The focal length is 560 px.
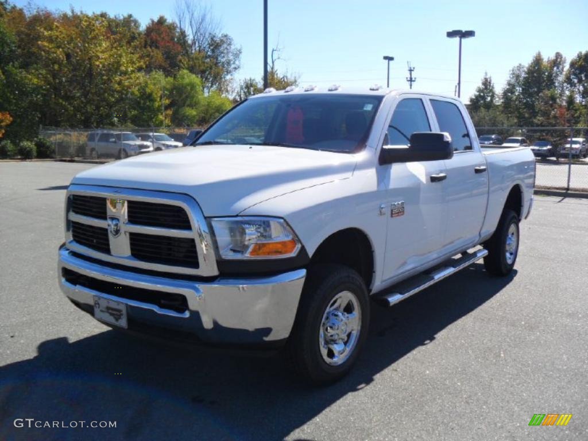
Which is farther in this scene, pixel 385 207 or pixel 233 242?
pixel 385 207

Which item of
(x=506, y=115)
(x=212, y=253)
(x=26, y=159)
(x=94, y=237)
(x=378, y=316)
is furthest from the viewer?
(x=506, y=115)

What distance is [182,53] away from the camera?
66.2 m

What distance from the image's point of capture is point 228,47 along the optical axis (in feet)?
225

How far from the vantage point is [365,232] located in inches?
150

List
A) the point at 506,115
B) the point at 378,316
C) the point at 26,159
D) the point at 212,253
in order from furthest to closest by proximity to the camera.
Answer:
the point at 506,115 → the point at 26,159 → the point at 378,316 → the point at 212,253

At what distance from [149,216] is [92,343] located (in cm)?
166

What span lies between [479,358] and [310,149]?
2024 mm

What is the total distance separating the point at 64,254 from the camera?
3875mm

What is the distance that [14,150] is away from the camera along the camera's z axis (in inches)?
1353

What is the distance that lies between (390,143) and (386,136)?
0.08 m

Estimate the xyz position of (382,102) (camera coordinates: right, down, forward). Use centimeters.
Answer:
(70, -94, 446)

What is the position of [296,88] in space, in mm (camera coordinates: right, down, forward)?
(24, -1233, 5246)

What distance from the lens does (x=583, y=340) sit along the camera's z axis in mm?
4621

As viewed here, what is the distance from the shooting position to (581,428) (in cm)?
328

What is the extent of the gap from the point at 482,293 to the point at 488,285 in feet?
1.19

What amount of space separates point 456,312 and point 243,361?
7.50ft

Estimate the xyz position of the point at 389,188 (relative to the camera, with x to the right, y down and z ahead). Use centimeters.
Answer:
(69, -23, 407)

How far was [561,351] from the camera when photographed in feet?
14.4

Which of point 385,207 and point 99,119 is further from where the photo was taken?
point 99,119

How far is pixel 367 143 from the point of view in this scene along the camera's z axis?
413 cm

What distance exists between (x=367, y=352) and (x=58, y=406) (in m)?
2.22

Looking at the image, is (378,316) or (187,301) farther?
(378,316)
